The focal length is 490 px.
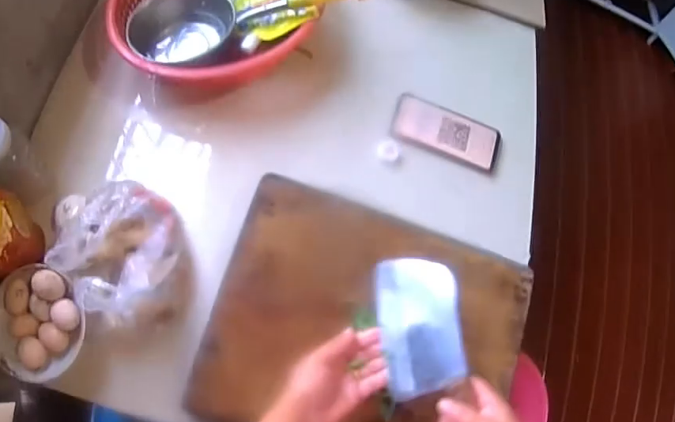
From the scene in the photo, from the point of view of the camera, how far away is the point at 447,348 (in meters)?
0.458

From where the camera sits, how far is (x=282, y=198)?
23.74 inches

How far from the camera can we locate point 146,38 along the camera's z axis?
69.0 cm

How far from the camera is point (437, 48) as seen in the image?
2.455 ft

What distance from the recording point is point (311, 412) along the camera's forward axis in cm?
42.4

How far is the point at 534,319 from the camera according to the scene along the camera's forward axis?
4.519 ft

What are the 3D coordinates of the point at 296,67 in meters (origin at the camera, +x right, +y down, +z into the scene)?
(-0.063, -0.233, 0.759)

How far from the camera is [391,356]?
46.9 cm

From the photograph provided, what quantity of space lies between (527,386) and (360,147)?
2.022ft

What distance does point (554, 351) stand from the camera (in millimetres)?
1332

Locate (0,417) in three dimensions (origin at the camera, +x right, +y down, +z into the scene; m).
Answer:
(-1.066, 0.610, 1.153)

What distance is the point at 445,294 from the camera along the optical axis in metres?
0.473

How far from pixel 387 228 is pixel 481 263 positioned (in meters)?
0.132

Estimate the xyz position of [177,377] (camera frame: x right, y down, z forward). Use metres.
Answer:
(-0.214, 0.220, 0.599)
